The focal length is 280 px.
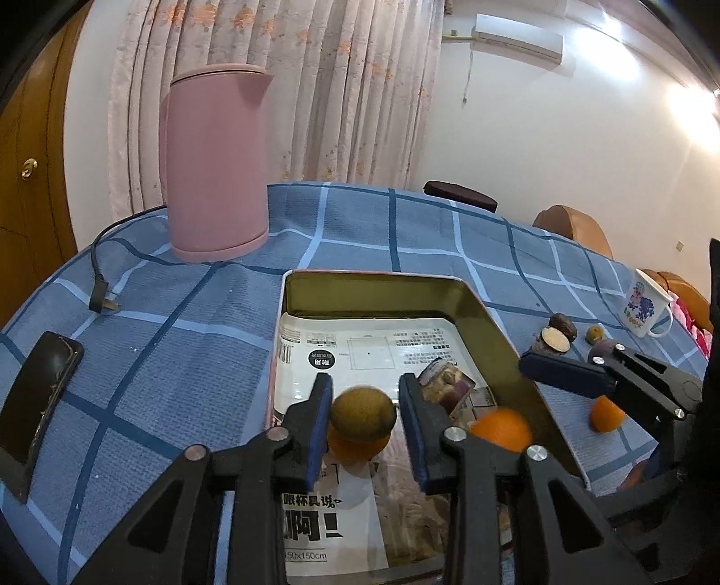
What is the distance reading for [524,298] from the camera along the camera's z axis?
1.034 ft

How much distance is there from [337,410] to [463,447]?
0.051 metres

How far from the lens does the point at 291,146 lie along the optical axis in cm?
105.2

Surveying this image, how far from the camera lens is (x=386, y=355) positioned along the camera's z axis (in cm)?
20.5

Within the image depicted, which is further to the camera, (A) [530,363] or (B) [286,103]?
(B) [286,103]

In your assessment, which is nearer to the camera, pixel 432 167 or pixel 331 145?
pixel 331 145

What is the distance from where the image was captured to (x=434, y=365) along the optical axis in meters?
0.157

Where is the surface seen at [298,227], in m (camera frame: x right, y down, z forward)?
(-0.092, -0.118, 0.376)

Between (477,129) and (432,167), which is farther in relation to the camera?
(432,167)

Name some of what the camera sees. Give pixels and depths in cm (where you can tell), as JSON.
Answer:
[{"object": "orange", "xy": [356, 446]}, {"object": "brown-green fruit", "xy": [364, 416], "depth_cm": 9.9}, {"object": "tin tray", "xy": [491, 324], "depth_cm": 18.5}]

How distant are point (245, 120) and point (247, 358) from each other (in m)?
0.237

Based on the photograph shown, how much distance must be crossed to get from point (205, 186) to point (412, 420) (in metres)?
0.290

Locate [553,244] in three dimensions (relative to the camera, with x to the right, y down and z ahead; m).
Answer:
(0.355, -0.123, 0.417)

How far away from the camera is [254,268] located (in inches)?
10.88

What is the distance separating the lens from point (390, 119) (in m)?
1.682

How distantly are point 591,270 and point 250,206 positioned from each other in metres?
0.593

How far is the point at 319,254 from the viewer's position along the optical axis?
0.322m

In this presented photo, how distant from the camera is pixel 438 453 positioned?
71 mm
